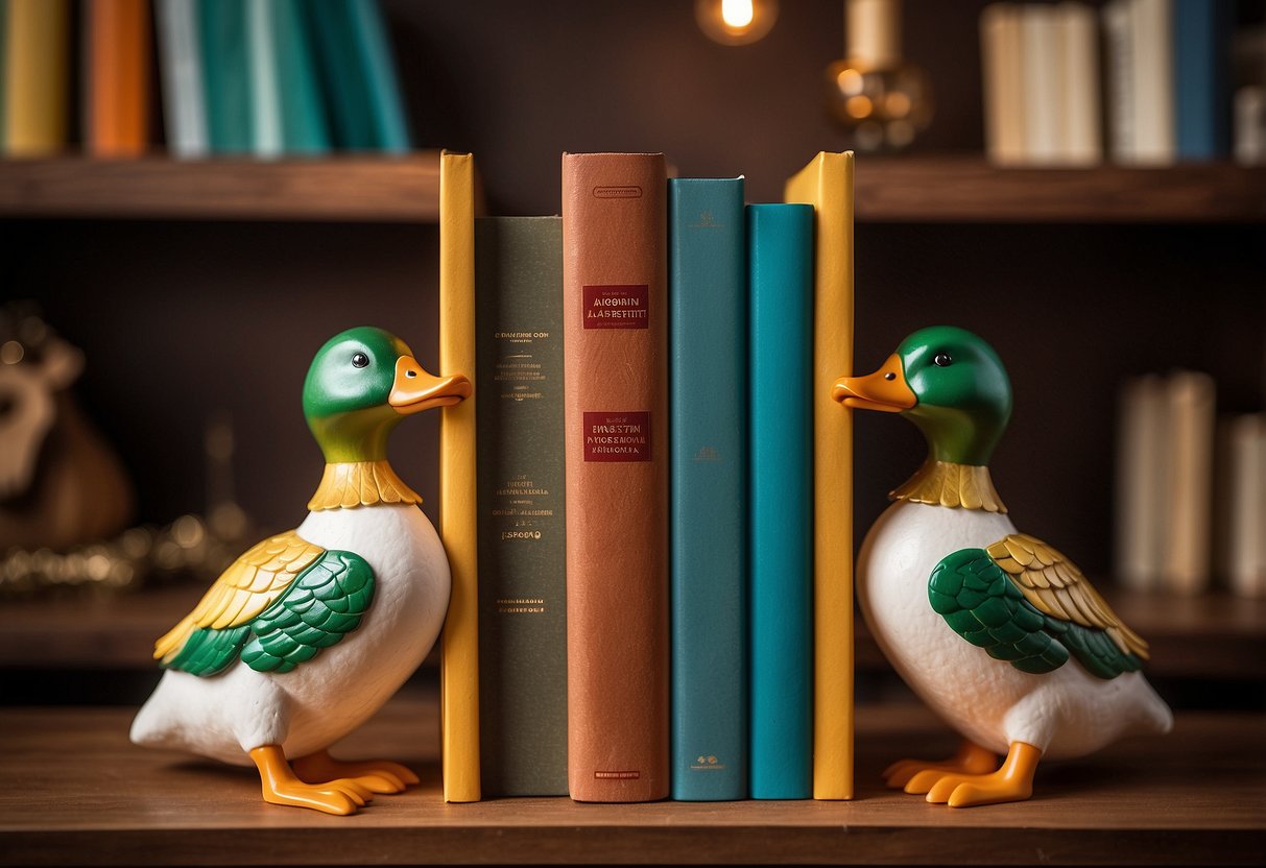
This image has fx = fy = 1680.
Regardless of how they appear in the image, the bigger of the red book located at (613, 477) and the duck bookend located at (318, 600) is the red book.
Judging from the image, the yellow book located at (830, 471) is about 23.9 centimeters long.
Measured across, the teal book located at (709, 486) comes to 2.6 centimeters.
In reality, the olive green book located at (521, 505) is 3.0 centimeters wide.
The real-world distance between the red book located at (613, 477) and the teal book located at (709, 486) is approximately 3.6 centimeters.
